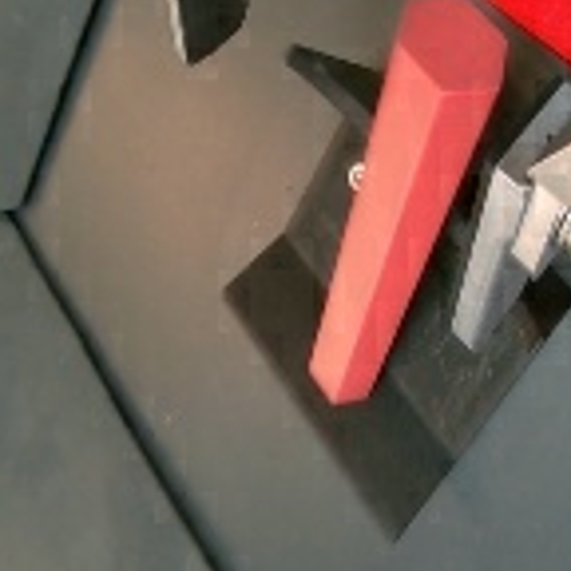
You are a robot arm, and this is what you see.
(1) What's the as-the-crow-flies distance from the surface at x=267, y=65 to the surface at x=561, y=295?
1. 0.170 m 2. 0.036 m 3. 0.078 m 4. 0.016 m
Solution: 1
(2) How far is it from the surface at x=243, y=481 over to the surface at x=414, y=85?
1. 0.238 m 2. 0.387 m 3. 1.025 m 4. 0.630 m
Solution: 1
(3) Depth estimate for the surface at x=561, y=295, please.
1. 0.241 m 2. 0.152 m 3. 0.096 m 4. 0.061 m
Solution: 1
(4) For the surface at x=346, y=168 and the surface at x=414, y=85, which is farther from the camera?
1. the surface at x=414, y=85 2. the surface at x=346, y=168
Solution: 2
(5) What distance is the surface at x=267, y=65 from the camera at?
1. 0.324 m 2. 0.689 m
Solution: 1
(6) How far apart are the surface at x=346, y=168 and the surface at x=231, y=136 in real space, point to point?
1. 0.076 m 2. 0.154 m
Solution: 1
